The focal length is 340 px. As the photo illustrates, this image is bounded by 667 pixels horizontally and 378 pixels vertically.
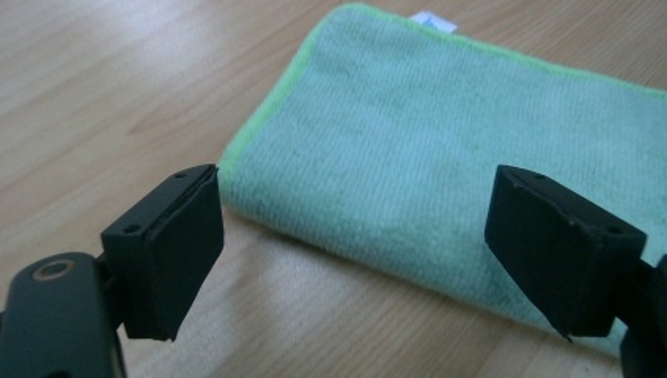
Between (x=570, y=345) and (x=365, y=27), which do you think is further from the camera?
(x=365, y=27)

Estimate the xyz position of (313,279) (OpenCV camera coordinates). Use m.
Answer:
(-0.007, 0.032, 0.122)

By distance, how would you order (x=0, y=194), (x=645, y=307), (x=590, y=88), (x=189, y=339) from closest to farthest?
1. (x=645, y=307)
2. (x=189, y=339)
3. (x=0, y=194)
4. (x=590, y=88)

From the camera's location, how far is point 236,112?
15.2 centimetres

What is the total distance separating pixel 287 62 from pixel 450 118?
0.082 metres

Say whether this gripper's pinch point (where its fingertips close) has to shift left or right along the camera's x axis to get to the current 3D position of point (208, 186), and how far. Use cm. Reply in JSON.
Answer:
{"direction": "left", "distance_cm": 4.2}

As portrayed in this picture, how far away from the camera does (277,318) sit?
0.116m

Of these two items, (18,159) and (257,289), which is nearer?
(257,289)

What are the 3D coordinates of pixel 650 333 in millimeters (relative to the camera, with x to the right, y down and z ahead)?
(56, 25, 60)

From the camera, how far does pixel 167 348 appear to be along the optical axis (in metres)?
0.112

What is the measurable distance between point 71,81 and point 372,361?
179 mm

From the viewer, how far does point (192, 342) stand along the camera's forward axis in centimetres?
11.3

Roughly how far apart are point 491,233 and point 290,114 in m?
0.087

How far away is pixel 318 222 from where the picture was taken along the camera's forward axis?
12.1cm

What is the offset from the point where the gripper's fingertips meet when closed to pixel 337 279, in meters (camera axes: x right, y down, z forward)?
(-0.008, 0.025, 0.009)

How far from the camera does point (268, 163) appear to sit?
0.126 m

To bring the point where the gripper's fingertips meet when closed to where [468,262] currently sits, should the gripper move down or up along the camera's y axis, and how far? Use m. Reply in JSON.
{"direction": "down", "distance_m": 0.018}

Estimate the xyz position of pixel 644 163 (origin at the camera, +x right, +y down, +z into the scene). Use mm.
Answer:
(133, -11, 145)

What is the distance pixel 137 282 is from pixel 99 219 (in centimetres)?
8.1

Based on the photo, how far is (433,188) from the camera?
131 mm

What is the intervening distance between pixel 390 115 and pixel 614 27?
5.54 inches

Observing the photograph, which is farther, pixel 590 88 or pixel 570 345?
pixel 590 88

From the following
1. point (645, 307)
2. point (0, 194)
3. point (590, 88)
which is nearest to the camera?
point (645, 307)

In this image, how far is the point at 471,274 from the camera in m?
0.117

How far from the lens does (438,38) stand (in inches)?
6.43

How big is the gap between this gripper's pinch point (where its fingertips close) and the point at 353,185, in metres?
0.016
